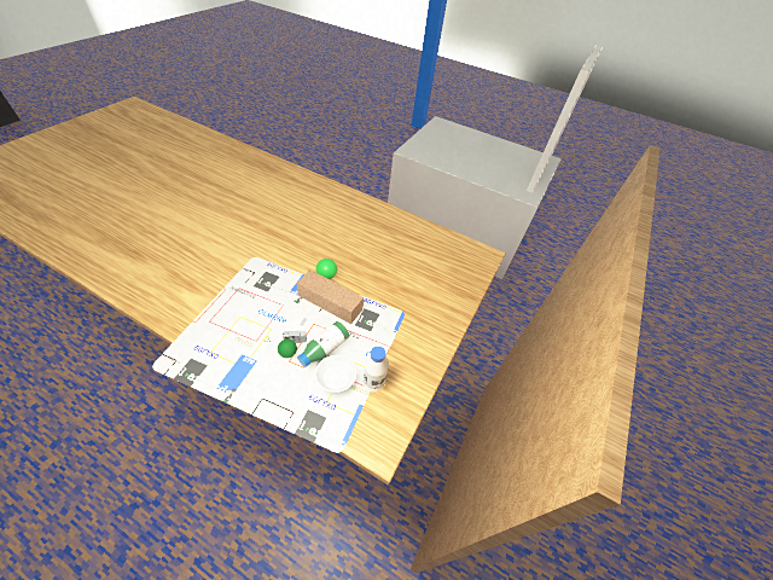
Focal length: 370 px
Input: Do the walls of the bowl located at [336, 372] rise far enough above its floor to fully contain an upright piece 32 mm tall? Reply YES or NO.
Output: NO.
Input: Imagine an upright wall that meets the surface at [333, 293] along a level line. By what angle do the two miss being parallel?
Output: About 89 deg.
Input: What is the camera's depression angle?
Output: About 50 deg.
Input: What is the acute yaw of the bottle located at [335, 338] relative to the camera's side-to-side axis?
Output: About 48 deg.
